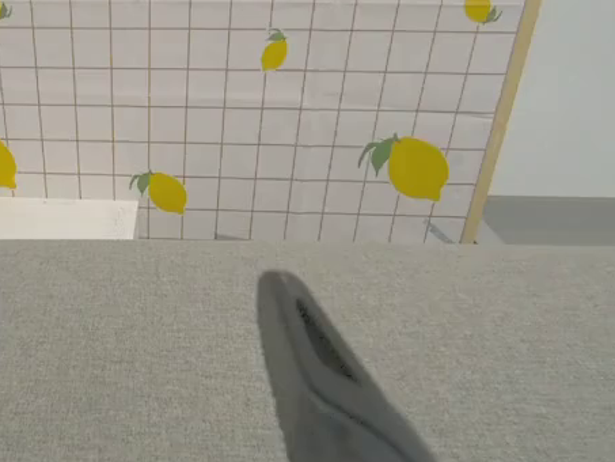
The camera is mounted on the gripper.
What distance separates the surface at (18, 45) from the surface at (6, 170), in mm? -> About 169mm.
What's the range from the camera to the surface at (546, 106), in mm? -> About 1100mm.
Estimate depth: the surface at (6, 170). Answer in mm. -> About 824mm.
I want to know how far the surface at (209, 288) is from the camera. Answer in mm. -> About 369mm.
